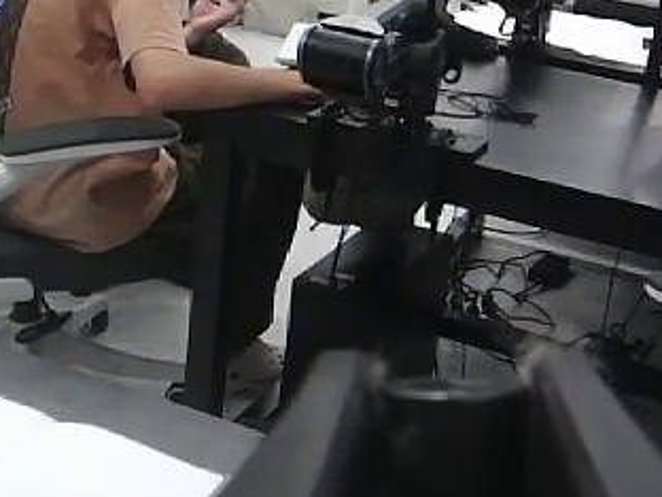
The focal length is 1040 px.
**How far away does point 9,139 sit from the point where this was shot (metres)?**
The camera is 1.59 meters from point 9,139.

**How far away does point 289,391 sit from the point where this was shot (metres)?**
The camera is 1.92 meters from point 289,391.

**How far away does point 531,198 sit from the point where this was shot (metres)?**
The camera is 1.39 meters from point 531,198.

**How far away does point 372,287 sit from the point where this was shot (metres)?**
The camera is 1.86 meters from point 372,287.

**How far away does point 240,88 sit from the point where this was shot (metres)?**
The camera is 1.48 meters from point 240,88.

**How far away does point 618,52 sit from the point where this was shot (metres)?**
The camera is 2.24 meters from point 618,52.

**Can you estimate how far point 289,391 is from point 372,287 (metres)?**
They're about 0.24 meters apart.

